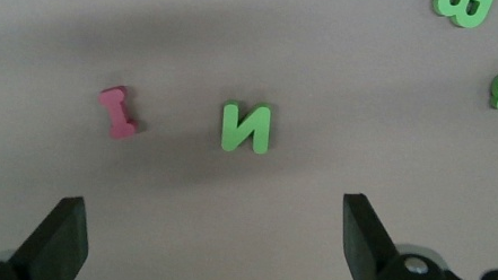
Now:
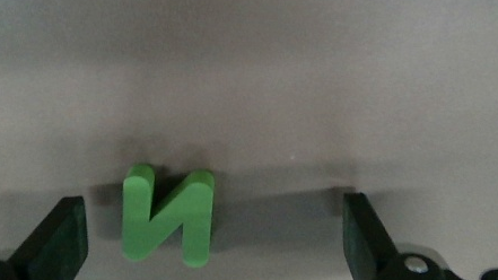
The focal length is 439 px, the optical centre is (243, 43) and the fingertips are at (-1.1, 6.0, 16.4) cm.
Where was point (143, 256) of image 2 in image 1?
[233, 148]
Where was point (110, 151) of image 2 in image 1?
[215, 93]
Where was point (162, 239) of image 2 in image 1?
[243, 139]
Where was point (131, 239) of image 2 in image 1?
[226, 138]
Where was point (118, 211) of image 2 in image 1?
[217, 126]
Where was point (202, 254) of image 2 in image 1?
[264, 147]
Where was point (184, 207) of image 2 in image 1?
[255, 120]
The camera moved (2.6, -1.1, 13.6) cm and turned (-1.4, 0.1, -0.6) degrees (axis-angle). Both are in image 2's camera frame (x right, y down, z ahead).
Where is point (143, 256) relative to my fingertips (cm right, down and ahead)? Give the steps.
In image 1: (233, 148)
Lens distortion: small
Without the rotation = (233, 148) rotated by (1.4, -0.1, 0.6) degrees = (231, 137)
Disparity in y = 137 − 256 = -119 px
Pixels from centre = 137 − 43 = 94 px
Depth = (focal length × move down − pixels from centre × move ahead) / disparity = (439 × (-1.1) − 94 × 13.6) / (-119) = (-482.9 − 1278.4) / (-119) = -1761.3 / (-119) = 14.8 cm
Right of the camera = (x − centre x) × depth / focal length = (143 − 243) × 14.8 / 439 = -3.4 cm
Down from the camera = (y − centre y) × depth / focal length = (256 − 43) × 14.8 / 439 = 7.2 cm
Offset = (right, down, depth) − fingertips = (-3.4, 7.2, 14.8) − (-1.1, 6.0, 16.4) = (-2.3, 1.2, -1.6) cm
Between the fingers? maybe
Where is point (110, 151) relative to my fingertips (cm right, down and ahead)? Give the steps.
In image 1: (215, 93)
Lens distortion: small
Without the rotation = (215, 93) rotated by (1.4, -0.1, 0.6) degrees = (214, 82)
Disparity in x = 214 − 110 = 104 px
Pixels from centre = 214 − 243 = -29 px
Depth = (focal length × move right − pixels from centre × move ahead) / disparity = (439 × 2.6 − (-29) × 13.6) / 104 = (1141.4 − (-394.4)) / 104 = 1535.8 / 104 = 14.8 cm
Right of the camera = (x − centre x) × depth / focal length = (110 − 243) × 14.8 / 439 = -4.5 cm
Down from the camera = (y − centre y) × depth / focal length = (151 − 43) × 14.8 / 439 = 3.6 cm
Offset = (right, down, depth) − fingertips = (-4.5, 3.6, 14.8) − (-1.1, 6.0, 16.4) = (-3.4, -2.4, -1.6) cm
Between the fingers? no
